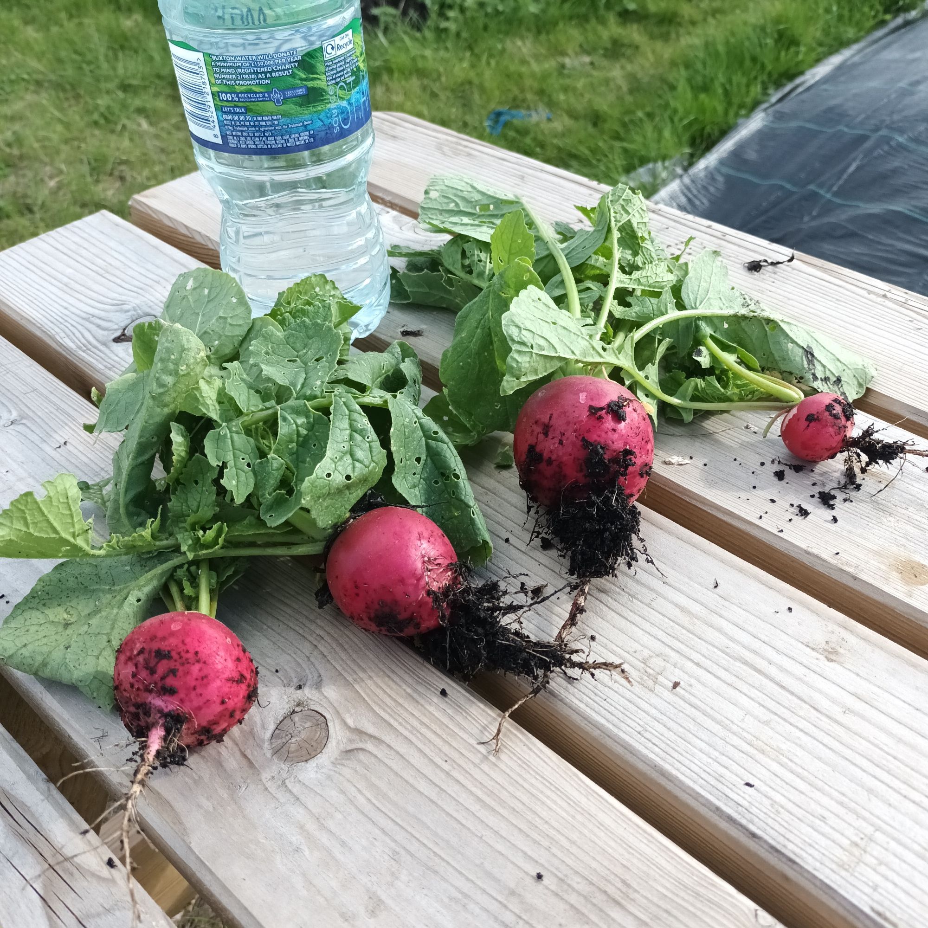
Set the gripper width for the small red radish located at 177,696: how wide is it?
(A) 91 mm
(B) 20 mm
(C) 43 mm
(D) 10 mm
C
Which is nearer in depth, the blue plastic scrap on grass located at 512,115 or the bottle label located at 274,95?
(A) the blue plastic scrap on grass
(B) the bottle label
B
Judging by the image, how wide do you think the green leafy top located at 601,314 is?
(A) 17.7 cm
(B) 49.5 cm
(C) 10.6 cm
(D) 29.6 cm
C
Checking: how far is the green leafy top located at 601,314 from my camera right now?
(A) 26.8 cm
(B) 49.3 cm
B
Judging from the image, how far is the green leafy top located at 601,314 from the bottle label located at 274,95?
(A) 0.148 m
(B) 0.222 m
A
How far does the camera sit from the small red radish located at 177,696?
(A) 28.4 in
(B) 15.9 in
B
